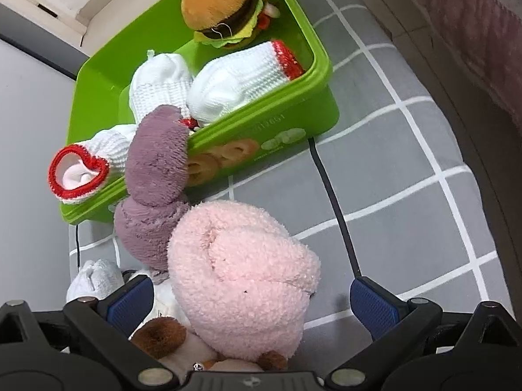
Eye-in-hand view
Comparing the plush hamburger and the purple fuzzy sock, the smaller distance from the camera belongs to the purple fuzzy sock.
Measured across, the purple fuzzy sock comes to 1.5in.
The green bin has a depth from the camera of 7.9in.
